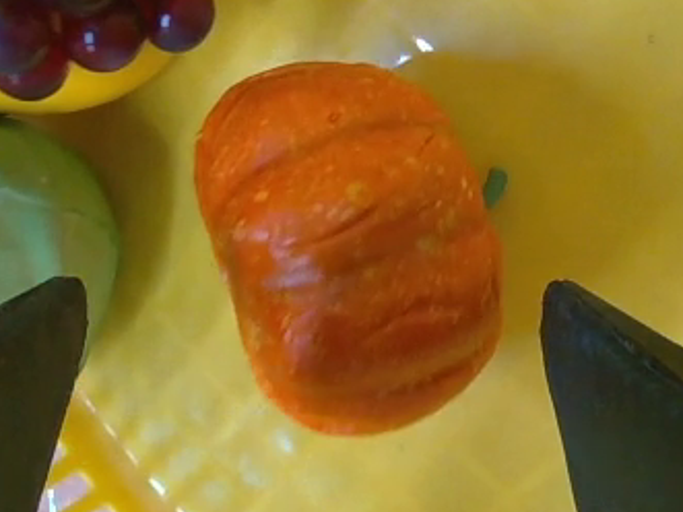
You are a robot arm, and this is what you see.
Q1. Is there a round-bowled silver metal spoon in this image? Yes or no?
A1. No.

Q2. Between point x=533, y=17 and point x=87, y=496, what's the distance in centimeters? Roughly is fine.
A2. 20cm.

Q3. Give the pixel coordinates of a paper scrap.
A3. Paper scrap not found.

